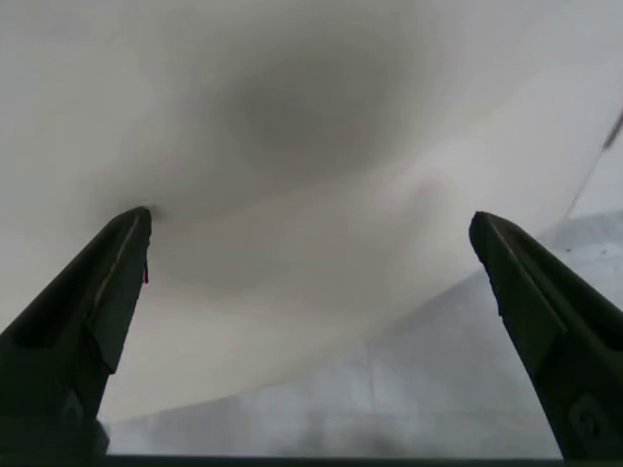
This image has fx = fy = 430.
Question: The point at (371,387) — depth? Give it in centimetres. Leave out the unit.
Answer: 66.7

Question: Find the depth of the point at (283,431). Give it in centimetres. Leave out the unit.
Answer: 70.5

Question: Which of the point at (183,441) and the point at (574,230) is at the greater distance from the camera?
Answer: point at (183,441)

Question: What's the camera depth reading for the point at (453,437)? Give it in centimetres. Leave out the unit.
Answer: 60.4

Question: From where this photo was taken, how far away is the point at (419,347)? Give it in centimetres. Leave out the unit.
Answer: 65.4

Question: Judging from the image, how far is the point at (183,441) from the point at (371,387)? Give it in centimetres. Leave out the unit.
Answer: 37.7

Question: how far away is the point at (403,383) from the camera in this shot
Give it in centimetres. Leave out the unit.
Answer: 65.2

